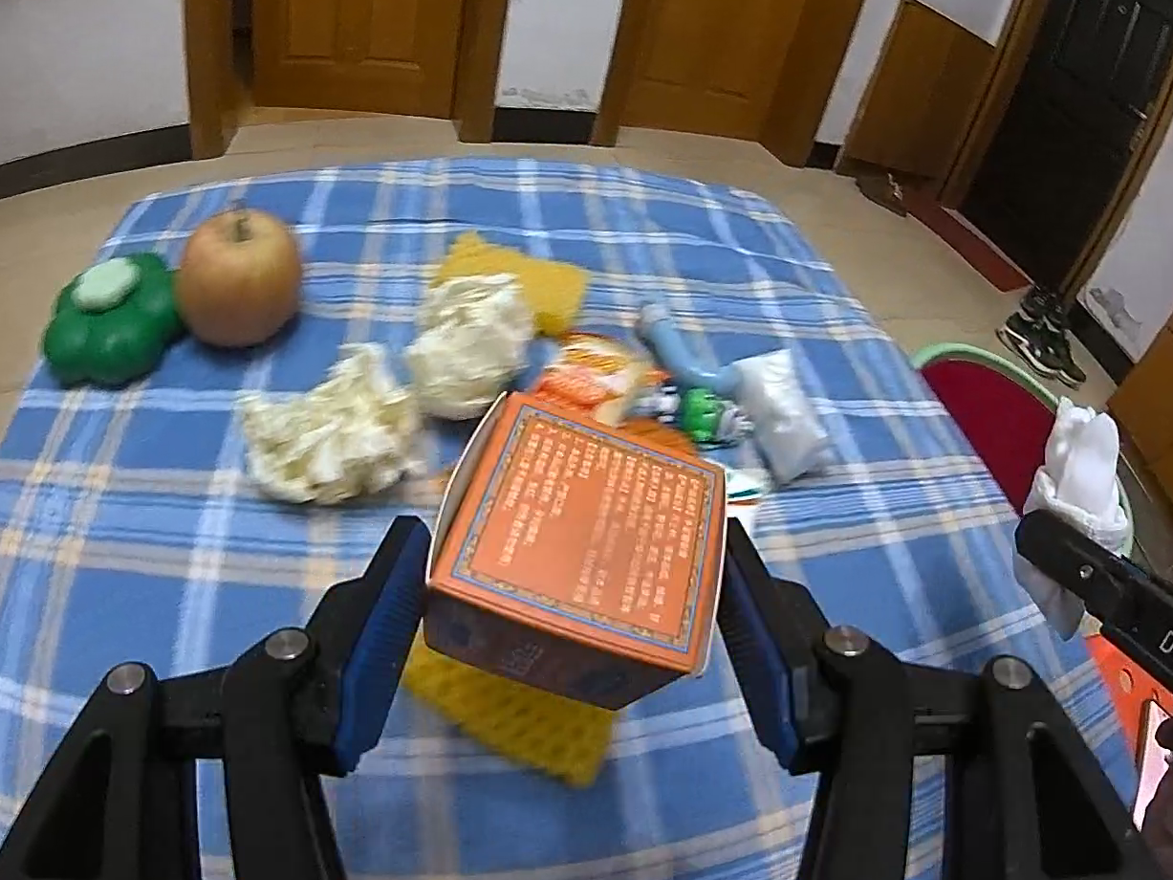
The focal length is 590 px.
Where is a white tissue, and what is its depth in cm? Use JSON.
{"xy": [467, 355], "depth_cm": 23.5}
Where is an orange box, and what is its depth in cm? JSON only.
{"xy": [578, 545], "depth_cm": 9.7}
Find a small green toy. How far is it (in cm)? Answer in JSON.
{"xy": [116, 320], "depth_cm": 22.6}
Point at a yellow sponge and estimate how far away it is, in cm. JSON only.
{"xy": [552, 286], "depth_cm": 32.0}
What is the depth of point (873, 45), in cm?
188.4
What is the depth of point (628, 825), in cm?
14.8
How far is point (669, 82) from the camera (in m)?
2.050
